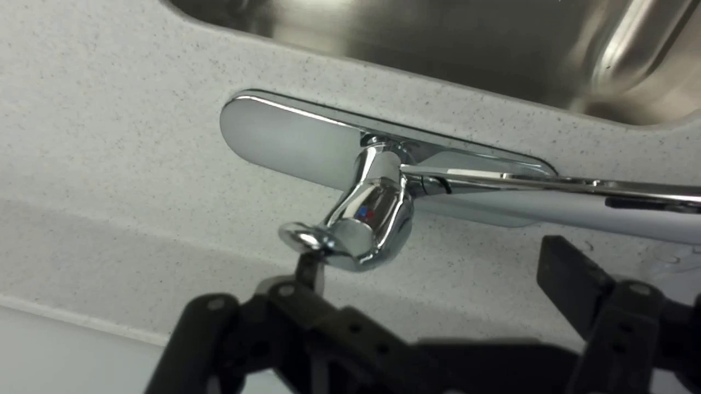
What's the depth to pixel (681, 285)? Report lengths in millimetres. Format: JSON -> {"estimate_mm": 300}
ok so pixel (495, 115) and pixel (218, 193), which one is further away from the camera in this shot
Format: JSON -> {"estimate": "pixel (218, 193)"}
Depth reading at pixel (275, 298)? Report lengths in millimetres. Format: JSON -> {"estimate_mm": 112}
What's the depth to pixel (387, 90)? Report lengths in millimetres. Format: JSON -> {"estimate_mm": 274}
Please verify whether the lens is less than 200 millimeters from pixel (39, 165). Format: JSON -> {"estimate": false}
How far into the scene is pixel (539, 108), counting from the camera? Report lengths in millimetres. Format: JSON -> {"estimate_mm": 265}
